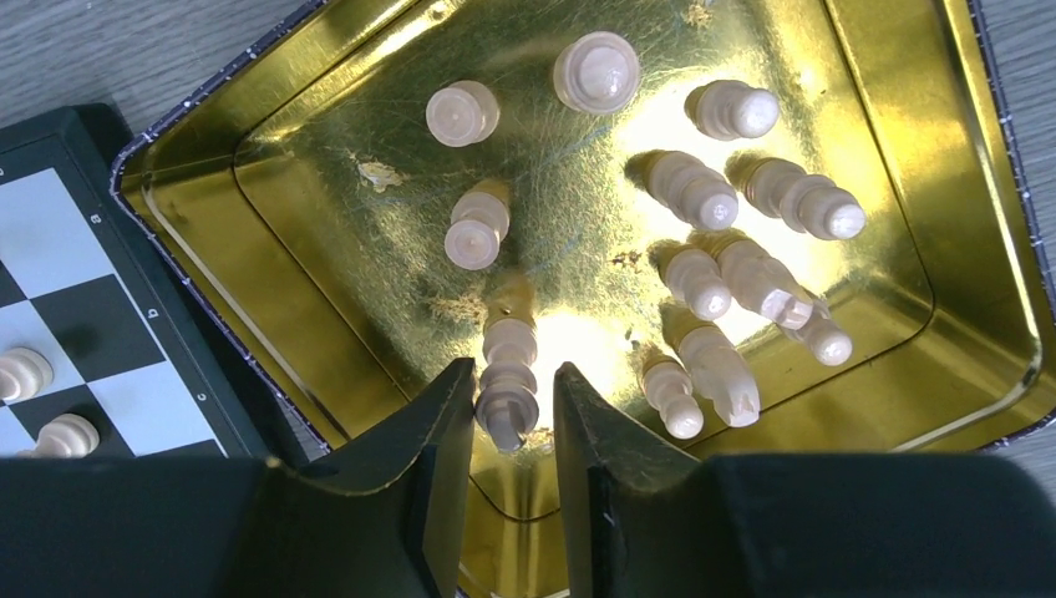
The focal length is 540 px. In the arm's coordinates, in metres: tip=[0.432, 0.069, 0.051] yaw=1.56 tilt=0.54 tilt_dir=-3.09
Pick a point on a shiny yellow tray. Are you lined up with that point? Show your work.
Shiny yellow tray: pixel (295, 189)
Going straight down, the gripper lands at: (510, 370)
Error right in the image ≈ -0.067 m
Error up in the image ≈ 0.045 m
Image right, in the arm's axes = (cos(yaw), sin(yaw)) = (cos(1.56), sin(1.56)) = (0.011, 1.000)
Image up, in the arm's axes = (-sin(yaw), cos(yaw)) = (-1.000, 0.011)
Move = error right * image right + error up * image up = -0.067 * (0.011, 1.000) + 0.045 * (-1.000, 0.011) = (-0.046, -0.067) m
New position = tip + move = (0.432, 0.069) + (-0.046, -0.067) = (0.386, 0.002) m
Distance to move = sqrt((-0.046)^2 + (-0.067)^2) = 0.081 m
Lined up (within 0.02 m)? 0.081 >= 0.02, so no
